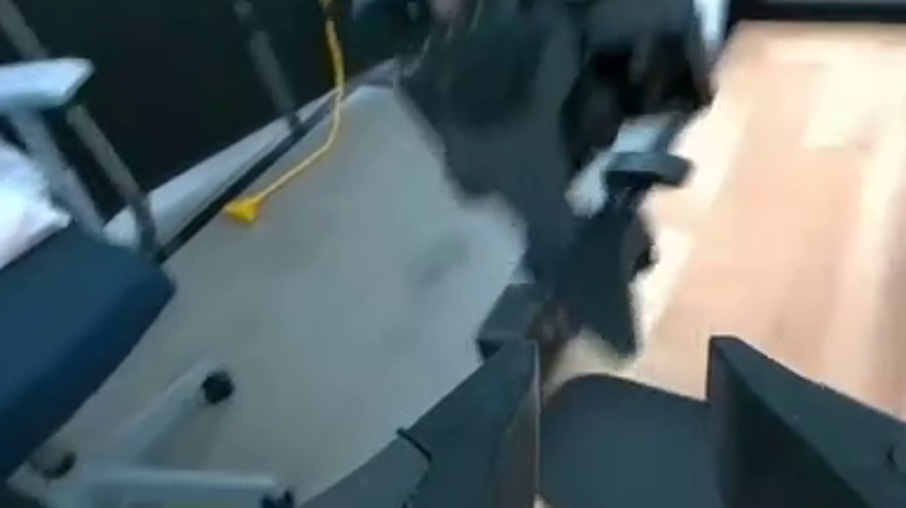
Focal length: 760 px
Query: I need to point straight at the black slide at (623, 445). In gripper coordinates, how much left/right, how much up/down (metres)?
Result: Right 0.026 m; down 0.165 m
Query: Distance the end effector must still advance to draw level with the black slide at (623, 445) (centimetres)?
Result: 21.0 cm
